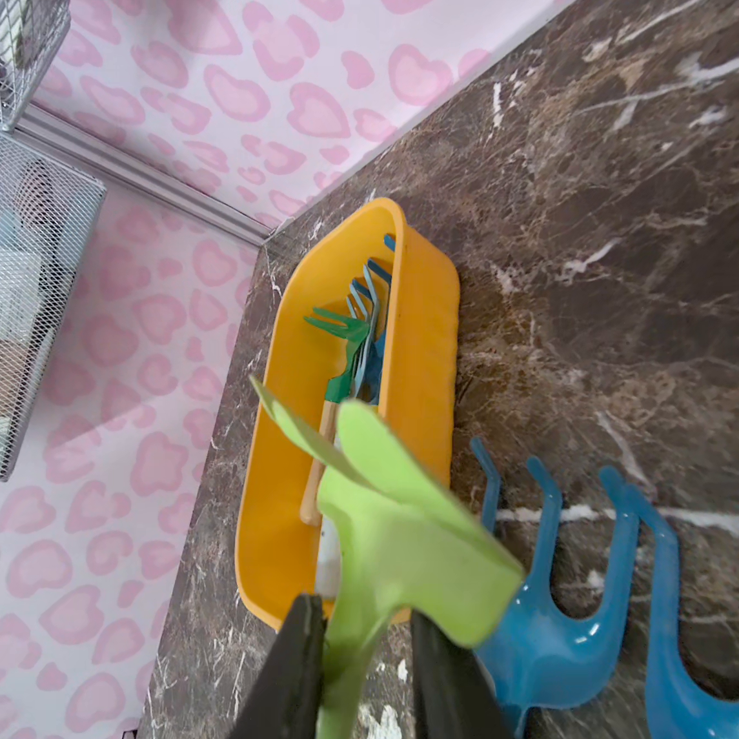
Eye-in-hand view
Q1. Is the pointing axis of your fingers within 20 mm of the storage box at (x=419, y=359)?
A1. No

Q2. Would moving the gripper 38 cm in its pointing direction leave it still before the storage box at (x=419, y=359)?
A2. No

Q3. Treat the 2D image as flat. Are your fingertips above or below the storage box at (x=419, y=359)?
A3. Below

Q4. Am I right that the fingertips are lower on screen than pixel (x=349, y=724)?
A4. No

